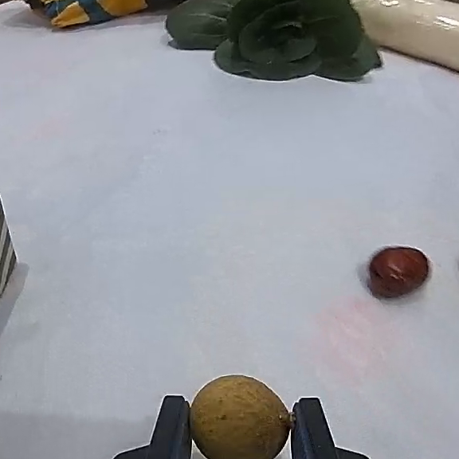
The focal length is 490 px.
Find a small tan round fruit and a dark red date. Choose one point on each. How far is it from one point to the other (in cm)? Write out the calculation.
Small tan round fruit: pixel (241, 433), depth ≈ 11.1 cm
Dark red date: pixel (398, 272), depth ≈ 19.0 cm
Difference in the image plane ≈ 7.6 cm
Depth difference = 19.0 − 11.1 = 7.9 cm
Distance = √(difference in the image plane² + depth difference²) = √(7.6² + 7.9²) = 11.0 cm
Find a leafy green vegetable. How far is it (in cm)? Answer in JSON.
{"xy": [285, 29], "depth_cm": 34.1}
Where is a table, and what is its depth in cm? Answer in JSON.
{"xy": [166, 193], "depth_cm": 22.9}
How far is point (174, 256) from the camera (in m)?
0.201
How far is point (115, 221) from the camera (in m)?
0.213
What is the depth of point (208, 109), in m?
0.290
